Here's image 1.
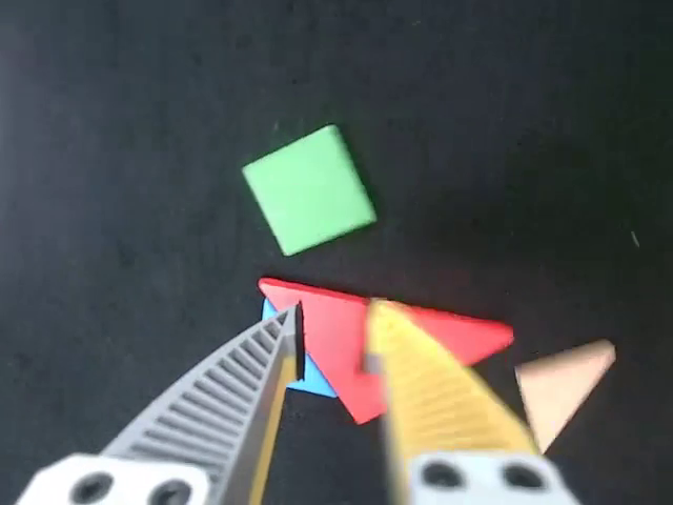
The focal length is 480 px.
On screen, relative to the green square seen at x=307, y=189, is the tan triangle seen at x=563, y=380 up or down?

Down

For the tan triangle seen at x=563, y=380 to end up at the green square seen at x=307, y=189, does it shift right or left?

Left

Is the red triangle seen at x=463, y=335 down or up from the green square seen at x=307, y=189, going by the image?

Down

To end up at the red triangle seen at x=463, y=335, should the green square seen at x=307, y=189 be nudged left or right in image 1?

Right

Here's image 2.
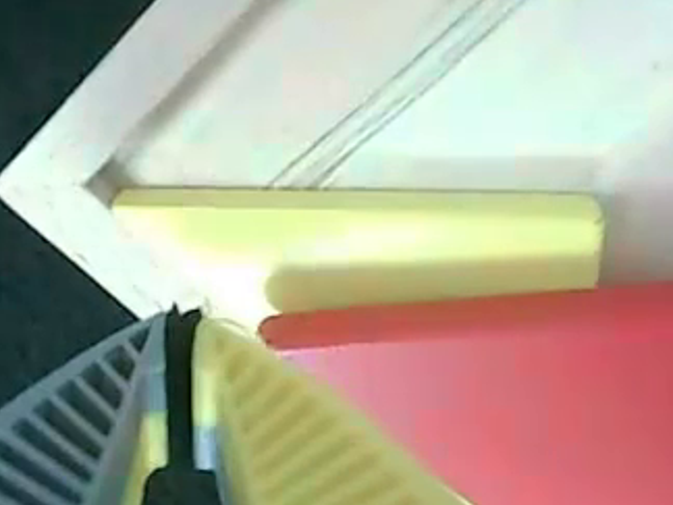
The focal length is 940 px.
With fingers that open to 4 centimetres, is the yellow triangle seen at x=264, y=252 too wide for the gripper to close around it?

No

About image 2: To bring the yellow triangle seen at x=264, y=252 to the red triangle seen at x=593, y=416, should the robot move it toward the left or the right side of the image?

Right

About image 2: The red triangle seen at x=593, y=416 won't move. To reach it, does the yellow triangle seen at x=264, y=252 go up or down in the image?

Down

